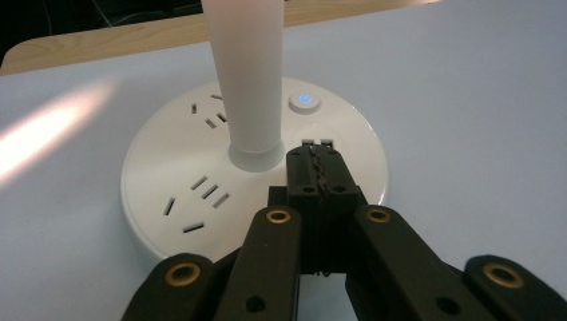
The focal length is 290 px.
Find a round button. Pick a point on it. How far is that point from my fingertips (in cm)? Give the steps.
Where the fingertips would meet: at (308, 179), depth ≈ 11.4 cm
Round button: at (304, 99), depth ≈ 14.8 cm
Forward = object depth - fingertip depth = 14.8 - 11.4 = 3.4 cm
Right of the fingertips ≈ 0.1 cm
Down from the fingertips ≈ -3.8 cm
Straight-line distance = sqrt(forward^2 + right^2 + down^2) = sqrt(3.4^2 + 0.1^2 + (-3.8)^2) = 5.1 cm
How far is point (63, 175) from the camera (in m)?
0.156
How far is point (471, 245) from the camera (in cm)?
13.4
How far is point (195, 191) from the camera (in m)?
0.116
